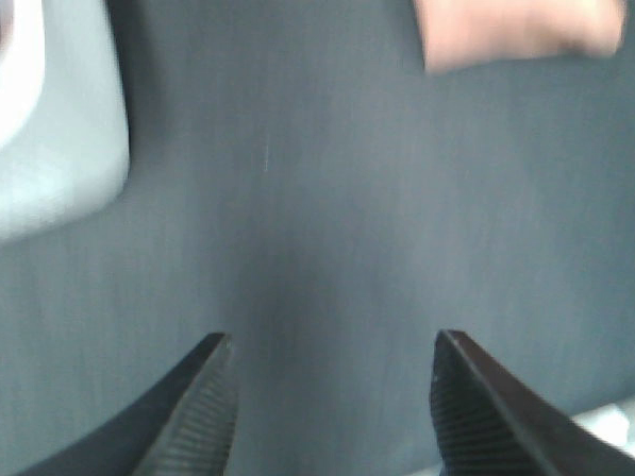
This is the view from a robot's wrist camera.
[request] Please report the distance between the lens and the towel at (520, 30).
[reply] About 45.5 cm
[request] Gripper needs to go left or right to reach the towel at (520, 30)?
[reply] Right
